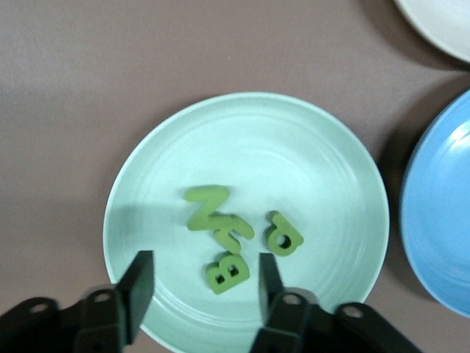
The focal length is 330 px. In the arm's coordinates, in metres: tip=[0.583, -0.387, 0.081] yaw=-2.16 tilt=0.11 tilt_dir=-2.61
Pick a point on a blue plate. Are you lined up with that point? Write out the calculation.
Blue plate: at (449, 197)
Spot straight below the gripper: (202, 227)
Error right in the picture ≈ 0.193 m
Error up in the picture ≈ 0.011 m
Picture right, in the arm's axes = (cos(yaw), sin(yaw)) = (cos(-2.16), sin(-2.16)) = (-0.556, -0.831)
Picture up, in the arm's axes = (-sin(yaw), cos(yaw)) = (0.831, -0.556)
Move = error right × picture right + error up × picture up = 0.193 × (-0.556, -0.831) + 0.011 × (0.831, -0.556) = (-0.098, -0.166) m
New position = tip + move = (0.583, -0.387) + (-0.098, -0.166) = (0.485, -0.553) m
Length of the move = √((-0.098)² + (-0.166)²) = 0.193 m
Lined up (within 0.02 m)? 0.193 ≥ 0.02, so no
